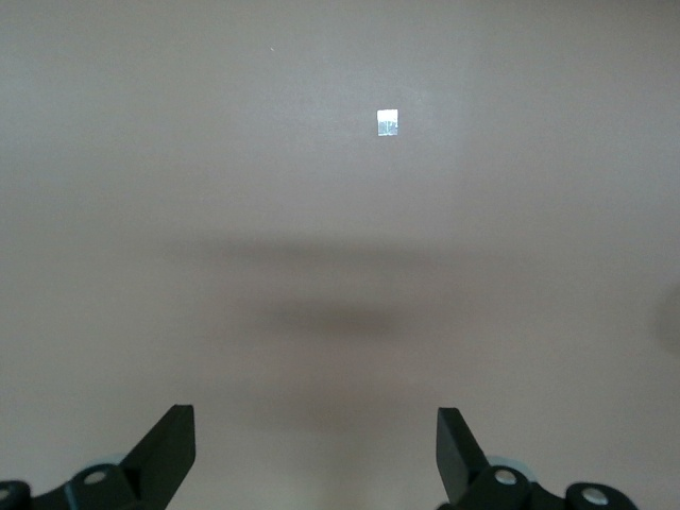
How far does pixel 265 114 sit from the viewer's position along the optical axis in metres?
0.507

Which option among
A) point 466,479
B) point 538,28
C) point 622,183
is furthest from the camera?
point 622,183

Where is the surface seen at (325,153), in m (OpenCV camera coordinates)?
(-0.022, -0.133, 0.517)

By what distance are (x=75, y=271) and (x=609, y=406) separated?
0.772m

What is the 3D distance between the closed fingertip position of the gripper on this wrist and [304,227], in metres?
0.390

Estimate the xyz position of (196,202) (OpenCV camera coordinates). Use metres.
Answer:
(-0.191, -0.074, 0.534)

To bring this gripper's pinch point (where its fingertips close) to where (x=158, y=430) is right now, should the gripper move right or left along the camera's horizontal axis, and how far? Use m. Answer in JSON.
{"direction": "left", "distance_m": 0.048}

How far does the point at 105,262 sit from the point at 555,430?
0.678 metres

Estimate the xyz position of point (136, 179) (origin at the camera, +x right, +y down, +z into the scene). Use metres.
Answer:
(-0.267, -0.104, 0.529)

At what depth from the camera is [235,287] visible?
558 millimetres

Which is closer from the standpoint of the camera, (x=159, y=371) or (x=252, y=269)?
(x=252, y=269)

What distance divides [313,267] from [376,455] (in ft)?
0.989

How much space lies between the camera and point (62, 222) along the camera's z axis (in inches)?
21.38

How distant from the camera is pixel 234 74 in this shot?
0.498m

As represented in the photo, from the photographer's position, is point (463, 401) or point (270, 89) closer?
point (270, 89)

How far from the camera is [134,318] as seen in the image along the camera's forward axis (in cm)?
57.1

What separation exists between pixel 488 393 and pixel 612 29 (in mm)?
485

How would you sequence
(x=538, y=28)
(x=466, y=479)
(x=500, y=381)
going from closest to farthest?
(x=466, y=479) → (x=538, y=28) → (x=500, y=381)

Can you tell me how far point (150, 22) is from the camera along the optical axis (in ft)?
1.597

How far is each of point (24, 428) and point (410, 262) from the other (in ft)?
2.046

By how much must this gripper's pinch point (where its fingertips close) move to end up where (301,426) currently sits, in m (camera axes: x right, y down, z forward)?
(-0.052, 0.183, 0.439)

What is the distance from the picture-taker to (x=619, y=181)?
515 mm

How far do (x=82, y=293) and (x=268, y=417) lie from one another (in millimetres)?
313

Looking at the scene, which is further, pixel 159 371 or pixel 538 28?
pixel 159 371

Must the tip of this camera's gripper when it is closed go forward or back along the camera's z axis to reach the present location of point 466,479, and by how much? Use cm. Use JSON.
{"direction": "back", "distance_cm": 5.0}

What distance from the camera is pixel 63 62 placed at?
49.9 centimetres

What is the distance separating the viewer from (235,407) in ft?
1.964
